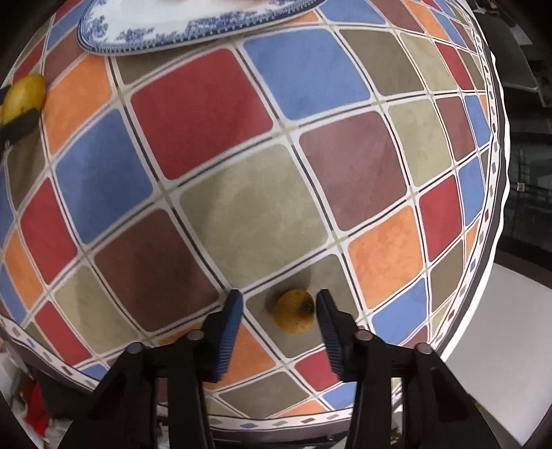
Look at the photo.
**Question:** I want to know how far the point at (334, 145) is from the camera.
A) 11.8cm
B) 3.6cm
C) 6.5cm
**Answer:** A

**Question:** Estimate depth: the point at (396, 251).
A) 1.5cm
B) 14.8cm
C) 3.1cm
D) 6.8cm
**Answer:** B

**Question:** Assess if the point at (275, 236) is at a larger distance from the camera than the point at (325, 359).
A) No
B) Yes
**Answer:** A

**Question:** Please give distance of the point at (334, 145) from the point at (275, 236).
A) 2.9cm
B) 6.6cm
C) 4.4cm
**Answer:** B

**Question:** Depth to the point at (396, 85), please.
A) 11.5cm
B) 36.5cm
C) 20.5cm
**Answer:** A

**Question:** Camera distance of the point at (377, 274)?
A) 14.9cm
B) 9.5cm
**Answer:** A

